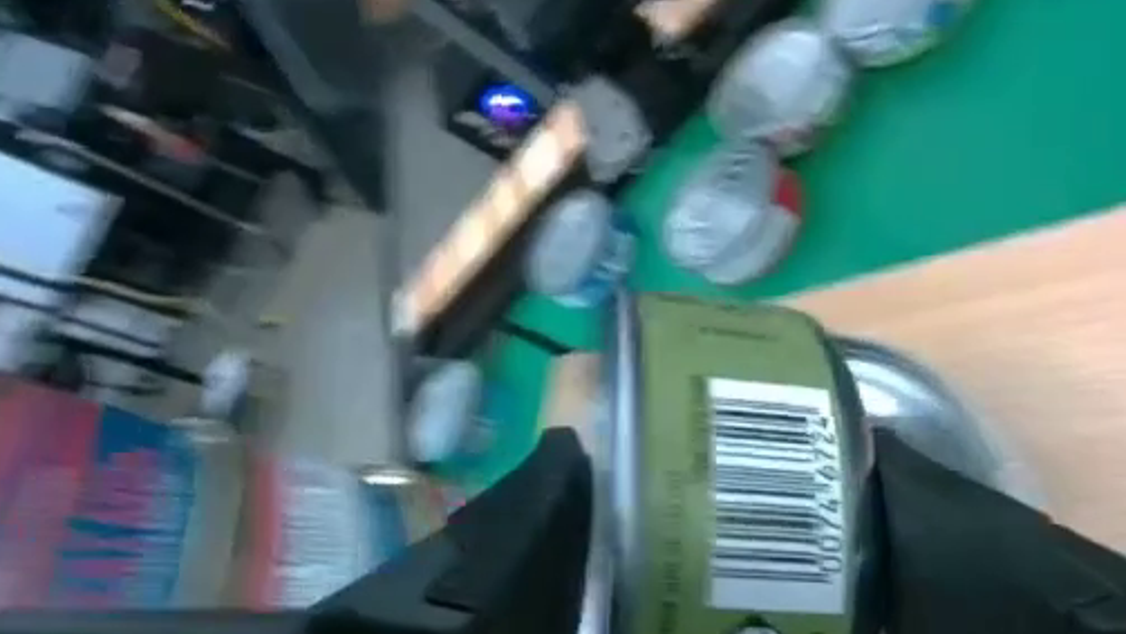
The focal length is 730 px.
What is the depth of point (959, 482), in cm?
8.5
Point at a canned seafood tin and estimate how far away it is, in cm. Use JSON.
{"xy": [782, 88], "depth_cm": 43.8}
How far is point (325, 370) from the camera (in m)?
3.42
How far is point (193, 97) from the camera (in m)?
3.71
